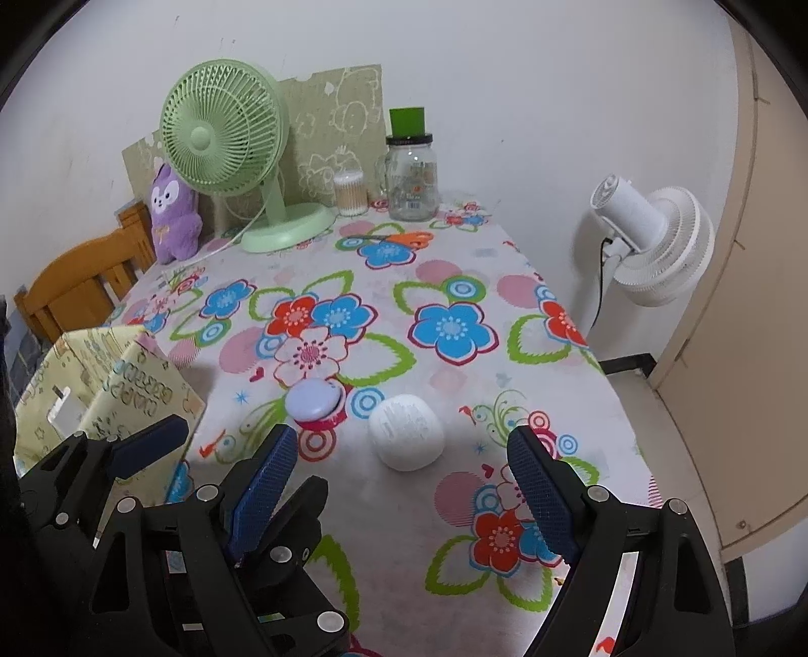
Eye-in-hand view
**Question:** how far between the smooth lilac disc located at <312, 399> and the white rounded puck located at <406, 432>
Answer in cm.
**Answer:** 8.0 cm

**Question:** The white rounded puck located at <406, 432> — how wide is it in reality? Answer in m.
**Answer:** 0.046 m

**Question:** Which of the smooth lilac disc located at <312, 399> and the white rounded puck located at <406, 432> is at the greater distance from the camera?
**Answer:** the smooth lilac disc

